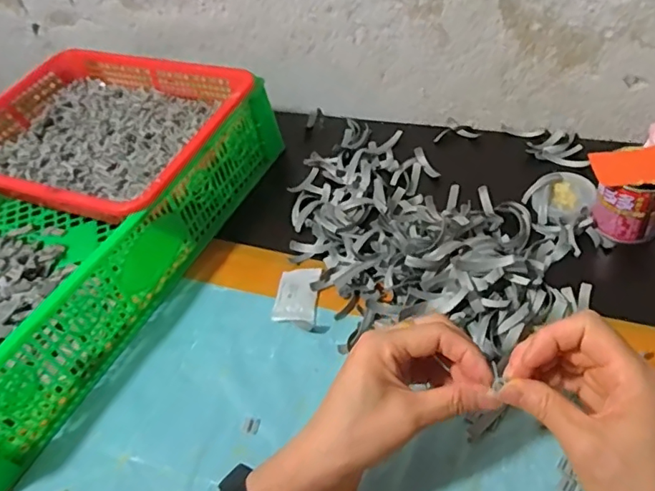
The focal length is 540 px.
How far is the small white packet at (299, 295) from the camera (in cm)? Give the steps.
Edge pixels: (311, 268), (305, 330)
Real size ≈ 6.1 cm
Apparent size = √((311 − 305)² + (330 − 268)²) = 62 px
Depth = focal length × real size / apparent size = 540 × 6.1 / 62 = 53.1 cm
